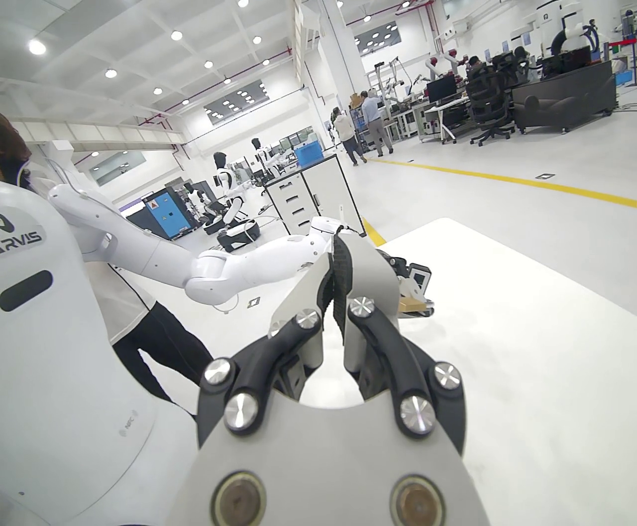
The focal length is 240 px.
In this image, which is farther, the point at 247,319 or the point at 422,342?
the point at 247,319

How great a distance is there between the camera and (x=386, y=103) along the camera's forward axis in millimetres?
5851

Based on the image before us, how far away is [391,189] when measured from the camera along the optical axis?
403.6 cm

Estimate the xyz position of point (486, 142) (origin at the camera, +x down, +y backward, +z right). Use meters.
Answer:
(-1.886, -4.006, 2.829)

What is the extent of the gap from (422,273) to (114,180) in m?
8.44

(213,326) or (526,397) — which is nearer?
(526,397)

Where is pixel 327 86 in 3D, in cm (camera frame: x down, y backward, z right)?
(-450.7, -636.4, 13.8)

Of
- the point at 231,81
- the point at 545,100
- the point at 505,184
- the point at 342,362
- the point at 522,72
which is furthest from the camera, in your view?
the point at 231,81

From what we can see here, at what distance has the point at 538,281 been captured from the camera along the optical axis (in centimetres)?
42.6

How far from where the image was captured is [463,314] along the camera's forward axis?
1.454 ft

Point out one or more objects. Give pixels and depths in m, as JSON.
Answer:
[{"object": "padlock", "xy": [412, 305], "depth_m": 0.260}]

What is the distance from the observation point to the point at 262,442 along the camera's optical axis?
59 mm

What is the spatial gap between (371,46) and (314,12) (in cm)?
227.3

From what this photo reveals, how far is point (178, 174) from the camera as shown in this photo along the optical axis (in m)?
6.52

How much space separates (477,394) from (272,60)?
26.808 feet

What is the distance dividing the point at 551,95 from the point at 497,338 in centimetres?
426.5

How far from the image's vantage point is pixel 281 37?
564.3 centimetres

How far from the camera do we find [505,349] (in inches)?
13.95
